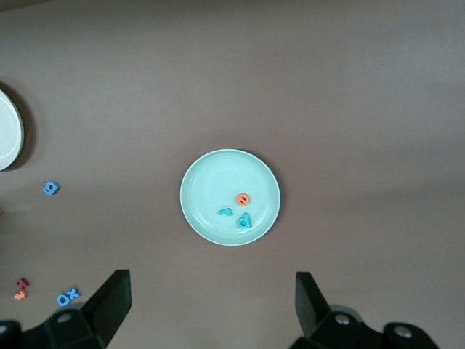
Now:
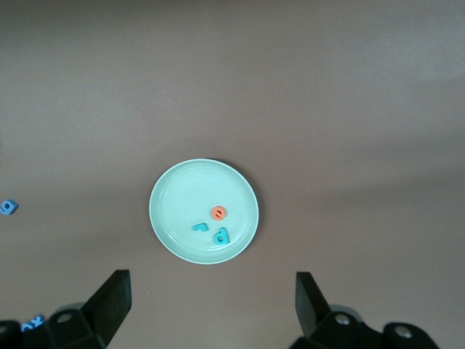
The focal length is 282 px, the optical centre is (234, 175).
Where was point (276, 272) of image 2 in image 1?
[293, 255]
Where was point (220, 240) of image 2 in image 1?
[243, 224]
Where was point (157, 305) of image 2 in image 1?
[182, 283]
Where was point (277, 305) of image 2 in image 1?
[292, 287]
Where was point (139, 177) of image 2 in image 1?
[172, 164]
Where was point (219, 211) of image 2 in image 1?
[243, 198]
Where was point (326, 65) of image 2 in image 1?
[348, 67]
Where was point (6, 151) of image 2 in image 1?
[52, 137]
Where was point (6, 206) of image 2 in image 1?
[50, 187]
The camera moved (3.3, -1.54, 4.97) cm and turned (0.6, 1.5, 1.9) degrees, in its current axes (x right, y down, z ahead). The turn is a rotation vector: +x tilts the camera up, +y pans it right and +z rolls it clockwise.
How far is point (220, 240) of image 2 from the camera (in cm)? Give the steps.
Match in image 1: (243, 224)
Lens distortion: small
With the camera's turn undone = (243, 224) rotated by (-0.6, -1.5, -1.9) degrees = (237, 227)
Shift in x = 237 - 220 = 17 px
Pixels from centre = 237 - 234 = 3 px
Depth = (focal length × move right - pixels from centre × move ahead) / shift = (282 × 3.3 - 3 × 4.97) / 17 = (930.6 - 14.91) / 17 = 915.69 / 17 = 53.9 cm
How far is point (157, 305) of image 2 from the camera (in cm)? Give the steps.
Match in image 1: (182, 283)
Lens distortion: small
With the camera's turn undone = (182, 283) rotated by (-0.6, -1.5, -1.9) degrees = (178, 289)
Shift in x = 178 - 157 = 21 px
Pixels from centre = 178 - 234 = -56 px
Depth = (focal length × move right - pixels from centre × move ahead) / shift = (282 × 3.3 - (-56) × 4.97) / 21 = (930.6 - (-278.32)) / 21 = 1208.92 / 21 = 57.6 cm
